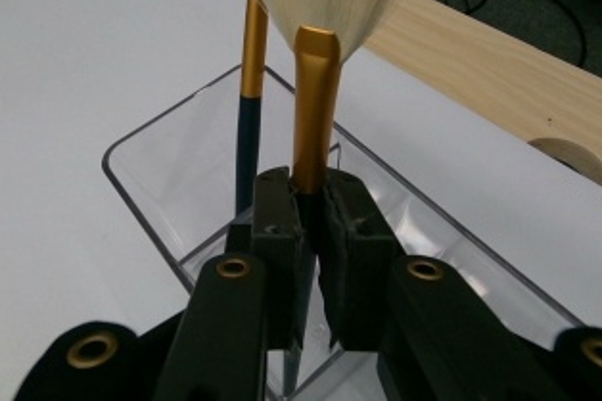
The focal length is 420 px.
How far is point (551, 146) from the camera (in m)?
0.252
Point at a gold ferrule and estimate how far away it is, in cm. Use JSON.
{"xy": [317, 41], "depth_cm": 8.3}
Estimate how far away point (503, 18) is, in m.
1.292
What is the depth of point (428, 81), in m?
0.291
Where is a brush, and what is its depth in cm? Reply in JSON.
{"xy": [255, 33], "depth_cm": 11.8}
